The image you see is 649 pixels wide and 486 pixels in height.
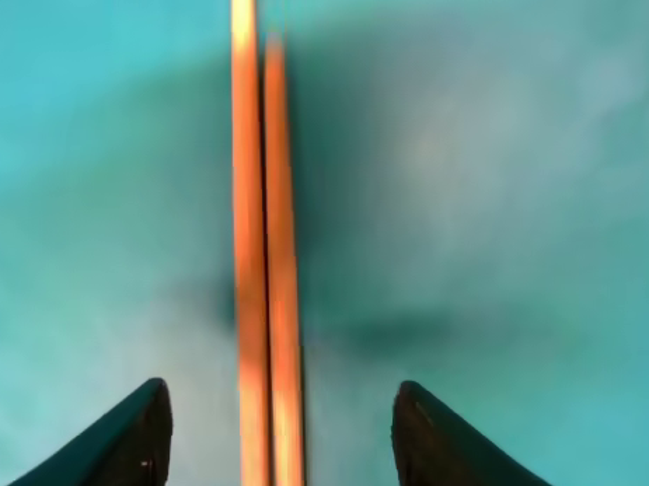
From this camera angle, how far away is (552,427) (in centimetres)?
12.1

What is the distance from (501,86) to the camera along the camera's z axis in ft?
0.35

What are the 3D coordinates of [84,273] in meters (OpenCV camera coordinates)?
(-0.062, 0.008, 0.112)

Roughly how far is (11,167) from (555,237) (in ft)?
0.44

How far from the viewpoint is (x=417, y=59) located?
10.5cm

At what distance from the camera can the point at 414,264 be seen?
0.11 m

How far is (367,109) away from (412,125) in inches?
0.43

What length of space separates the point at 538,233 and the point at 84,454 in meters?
0.10

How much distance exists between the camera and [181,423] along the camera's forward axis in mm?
120

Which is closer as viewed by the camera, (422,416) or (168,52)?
(422,416)

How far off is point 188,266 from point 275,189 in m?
0.03

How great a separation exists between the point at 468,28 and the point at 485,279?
58 mm

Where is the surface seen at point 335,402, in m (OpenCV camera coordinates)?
(0.003, 0.041, 0.119)

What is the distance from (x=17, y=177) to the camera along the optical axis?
107 mm

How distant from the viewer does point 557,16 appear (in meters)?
0.10

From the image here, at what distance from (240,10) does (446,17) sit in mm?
46

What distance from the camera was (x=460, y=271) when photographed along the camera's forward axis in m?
0.11

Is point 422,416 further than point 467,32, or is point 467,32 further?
point 467,32

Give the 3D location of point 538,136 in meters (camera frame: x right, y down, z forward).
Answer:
(0.048, -0.024, 0.108)

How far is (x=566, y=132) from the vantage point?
10.8cm

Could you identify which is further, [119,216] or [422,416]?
[119,216]
